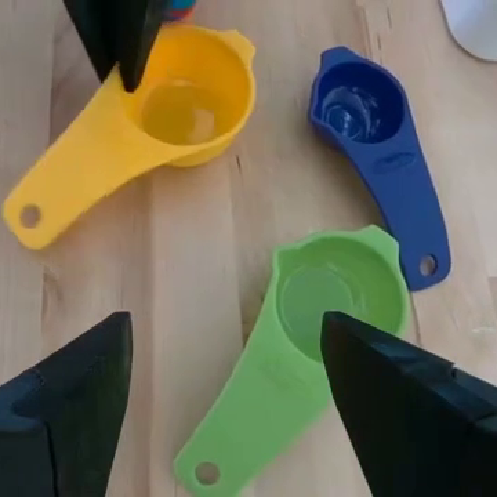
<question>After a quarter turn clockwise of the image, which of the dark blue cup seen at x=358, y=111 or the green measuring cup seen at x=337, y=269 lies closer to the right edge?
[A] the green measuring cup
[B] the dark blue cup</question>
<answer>[B]</answer>
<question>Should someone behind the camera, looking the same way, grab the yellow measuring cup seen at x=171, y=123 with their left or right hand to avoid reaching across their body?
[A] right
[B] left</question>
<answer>[B]</answer>
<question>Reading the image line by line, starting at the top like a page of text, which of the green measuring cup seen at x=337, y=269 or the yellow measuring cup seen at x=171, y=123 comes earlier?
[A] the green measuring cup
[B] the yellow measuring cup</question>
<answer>[B]</answer>
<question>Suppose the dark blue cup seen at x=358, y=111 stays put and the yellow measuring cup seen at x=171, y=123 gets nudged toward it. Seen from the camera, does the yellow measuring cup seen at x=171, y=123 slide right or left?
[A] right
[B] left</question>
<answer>[A]</answer>
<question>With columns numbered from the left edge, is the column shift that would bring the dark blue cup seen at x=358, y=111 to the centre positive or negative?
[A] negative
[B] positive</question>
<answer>[A]</answer>
